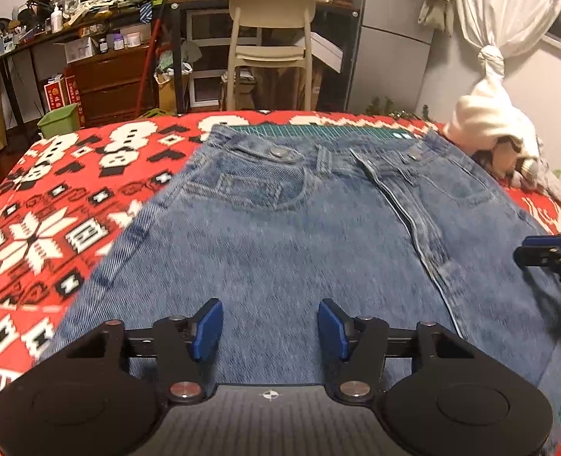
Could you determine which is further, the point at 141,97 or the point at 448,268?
the point at 141,97

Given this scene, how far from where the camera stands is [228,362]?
143 millimetres

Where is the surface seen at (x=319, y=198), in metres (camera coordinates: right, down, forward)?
(0.033, -0.025, 0.245)

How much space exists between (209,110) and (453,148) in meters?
1.60

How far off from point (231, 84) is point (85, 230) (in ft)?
3.56

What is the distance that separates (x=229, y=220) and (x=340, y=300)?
4.07 inches

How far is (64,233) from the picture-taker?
8.11 inches

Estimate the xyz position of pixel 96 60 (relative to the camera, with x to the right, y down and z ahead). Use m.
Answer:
(-1.011, -0.950, 1.147)

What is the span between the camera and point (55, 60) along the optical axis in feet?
4.22

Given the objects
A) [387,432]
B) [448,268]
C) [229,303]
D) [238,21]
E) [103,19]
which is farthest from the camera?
[103,19]

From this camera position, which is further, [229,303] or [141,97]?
[141,97]

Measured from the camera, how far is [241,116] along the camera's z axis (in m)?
0.40

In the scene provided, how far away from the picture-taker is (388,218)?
233 millimetres

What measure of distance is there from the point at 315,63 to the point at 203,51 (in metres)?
0.68

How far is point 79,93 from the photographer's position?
4.125 ft

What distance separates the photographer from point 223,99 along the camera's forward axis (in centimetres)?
159.6

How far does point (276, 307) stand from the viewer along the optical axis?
0.17 m

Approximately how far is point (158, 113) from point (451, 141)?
145.8 centimetres

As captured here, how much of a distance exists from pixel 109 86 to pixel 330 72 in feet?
4.29

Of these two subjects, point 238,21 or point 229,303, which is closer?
point 229,303

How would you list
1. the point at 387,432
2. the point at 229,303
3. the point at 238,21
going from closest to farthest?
the point at 387,432, the point at 229,303, the point at 238,21

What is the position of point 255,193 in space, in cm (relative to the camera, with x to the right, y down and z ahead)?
(-2.2, -3.0, 24.7)

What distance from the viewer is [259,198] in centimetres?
24.3
